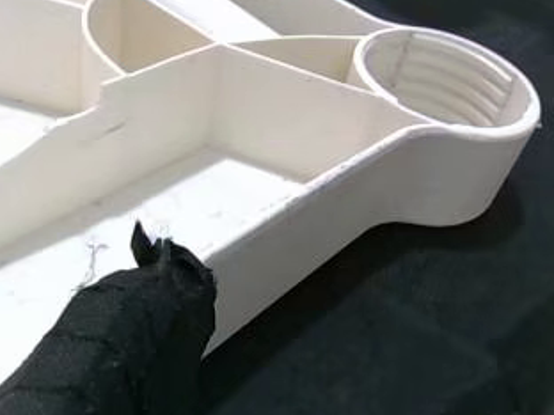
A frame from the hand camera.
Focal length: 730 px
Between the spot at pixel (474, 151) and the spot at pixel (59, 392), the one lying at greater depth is the spot at pixel (474, 151).
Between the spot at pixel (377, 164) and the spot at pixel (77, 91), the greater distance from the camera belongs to the spot at pixel (77, 91).
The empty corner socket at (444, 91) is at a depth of 8.5 inches.
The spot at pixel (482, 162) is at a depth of 7.4 inches.
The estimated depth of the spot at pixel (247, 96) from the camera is 7.7 inches.
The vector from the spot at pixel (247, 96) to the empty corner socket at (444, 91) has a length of 2.5 inches.
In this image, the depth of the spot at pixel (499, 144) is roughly 7.4 inches.
